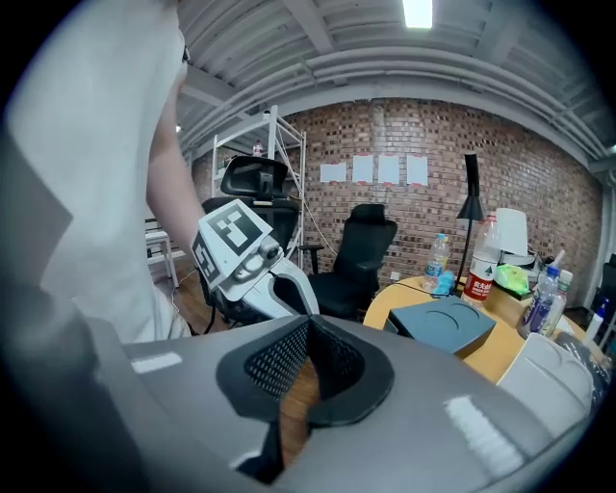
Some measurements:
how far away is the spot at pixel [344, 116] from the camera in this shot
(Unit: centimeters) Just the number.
126.9
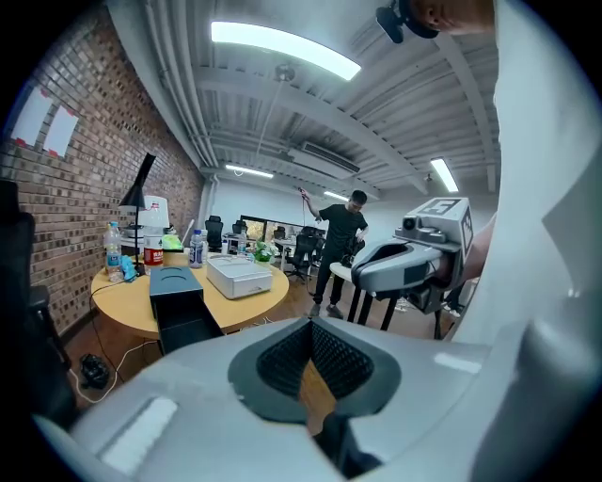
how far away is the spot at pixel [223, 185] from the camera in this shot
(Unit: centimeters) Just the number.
352.2
